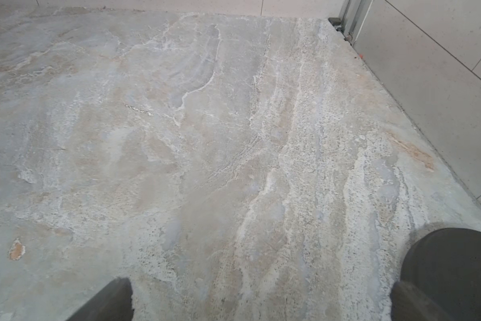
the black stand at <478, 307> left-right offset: 4.8in right.
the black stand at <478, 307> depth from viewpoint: 6.0in.
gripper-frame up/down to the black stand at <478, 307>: 2.3in down.
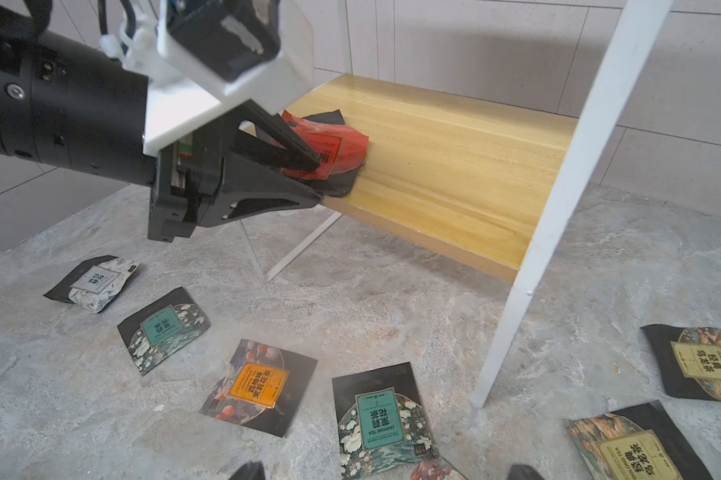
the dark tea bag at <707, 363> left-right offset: 12.1in right.
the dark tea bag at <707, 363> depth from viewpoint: 12.3in.
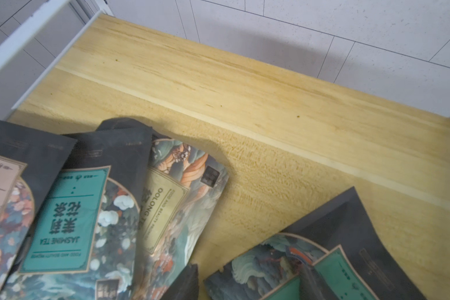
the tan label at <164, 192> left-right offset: 1.8in left.
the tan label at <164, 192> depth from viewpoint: 4.2in.
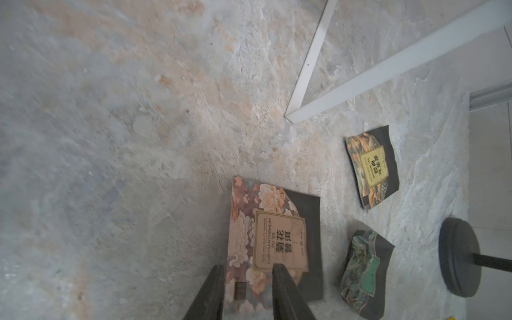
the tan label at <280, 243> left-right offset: 0.9in right.
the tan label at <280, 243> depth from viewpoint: 5.2in.
